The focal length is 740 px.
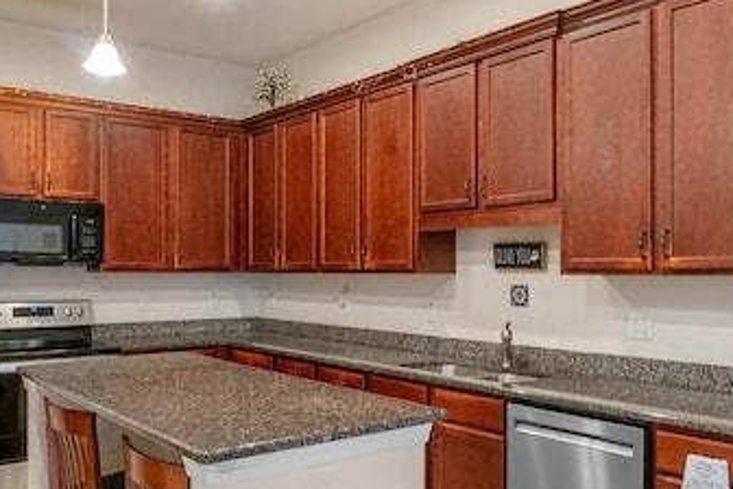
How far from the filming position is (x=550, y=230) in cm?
371

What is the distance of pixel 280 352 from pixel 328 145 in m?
1.34

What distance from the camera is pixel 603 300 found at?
347 cm

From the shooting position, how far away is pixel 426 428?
85.0 inches

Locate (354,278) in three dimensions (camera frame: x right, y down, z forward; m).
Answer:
(-0.09, 0.23, 5.07)

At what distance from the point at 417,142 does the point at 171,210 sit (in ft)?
6.63

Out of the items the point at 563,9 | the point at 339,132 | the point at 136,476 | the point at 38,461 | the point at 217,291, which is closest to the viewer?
the point at 136,476

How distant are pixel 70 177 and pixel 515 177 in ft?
9.50

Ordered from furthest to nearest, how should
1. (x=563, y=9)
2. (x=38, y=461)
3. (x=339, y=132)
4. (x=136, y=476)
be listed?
1. (x=339, y=132)
2. (x=563, y=9)
3. (x=38, y=461)
4. (x=136, y=476)

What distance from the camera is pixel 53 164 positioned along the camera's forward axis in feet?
15.4

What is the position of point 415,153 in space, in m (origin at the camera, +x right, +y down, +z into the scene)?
(0.27, -0.49, 4.11)

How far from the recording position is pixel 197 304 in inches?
224

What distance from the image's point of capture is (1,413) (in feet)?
13.7

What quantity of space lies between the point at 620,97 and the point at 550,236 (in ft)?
2.84

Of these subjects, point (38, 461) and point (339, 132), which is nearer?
point (38, 461)

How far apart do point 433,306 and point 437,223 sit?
2.15 ft

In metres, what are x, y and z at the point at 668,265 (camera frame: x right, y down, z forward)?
(1.16, 0.08, 2.92)

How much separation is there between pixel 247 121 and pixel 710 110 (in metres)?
3.49

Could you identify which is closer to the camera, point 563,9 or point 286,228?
point 563,9

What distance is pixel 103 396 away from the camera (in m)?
2.36

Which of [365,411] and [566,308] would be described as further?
[566,308]

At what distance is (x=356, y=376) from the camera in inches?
157

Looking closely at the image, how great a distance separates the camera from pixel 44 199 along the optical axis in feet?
15.2
